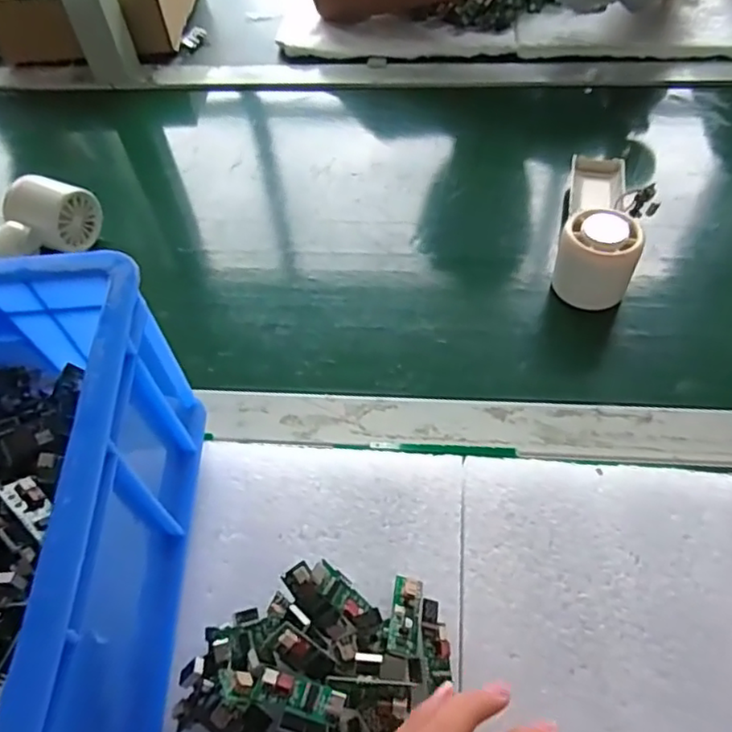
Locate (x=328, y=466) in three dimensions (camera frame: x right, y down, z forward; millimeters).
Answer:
(-22, 58, 359)

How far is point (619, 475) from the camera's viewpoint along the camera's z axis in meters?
0.342

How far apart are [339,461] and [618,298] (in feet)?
0.833

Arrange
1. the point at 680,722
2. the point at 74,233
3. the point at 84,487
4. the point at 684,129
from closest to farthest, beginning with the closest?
1. the point at 84,487
2. the point at 680,722
3. the point at 74,233
4. the point at 684,129

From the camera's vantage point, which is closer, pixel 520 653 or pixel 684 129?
pixel 520 653

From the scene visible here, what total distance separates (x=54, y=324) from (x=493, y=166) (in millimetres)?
1062

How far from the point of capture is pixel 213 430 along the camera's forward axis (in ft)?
1.351

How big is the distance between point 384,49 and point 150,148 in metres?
0.317

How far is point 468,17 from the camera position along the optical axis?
0.703 metres

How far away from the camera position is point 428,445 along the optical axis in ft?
1.312

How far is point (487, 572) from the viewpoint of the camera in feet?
1.031

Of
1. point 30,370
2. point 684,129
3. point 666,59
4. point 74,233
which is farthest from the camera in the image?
point 684,129

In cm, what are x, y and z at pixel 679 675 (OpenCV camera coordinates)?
(14.5, 14.3, 28.2)

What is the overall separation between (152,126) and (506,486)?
0.663 meters

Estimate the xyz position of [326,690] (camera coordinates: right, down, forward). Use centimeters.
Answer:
(-1.7, 14.3, 26.9)

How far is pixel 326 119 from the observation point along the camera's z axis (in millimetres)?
1051

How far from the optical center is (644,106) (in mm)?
718

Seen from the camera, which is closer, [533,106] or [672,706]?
[672,706]

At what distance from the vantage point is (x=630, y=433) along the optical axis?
0.394m

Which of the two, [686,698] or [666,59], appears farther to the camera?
[666,59]

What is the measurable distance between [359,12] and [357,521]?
635 millimetres

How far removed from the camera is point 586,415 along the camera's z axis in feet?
1.329

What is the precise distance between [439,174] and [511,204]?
0.585 ft
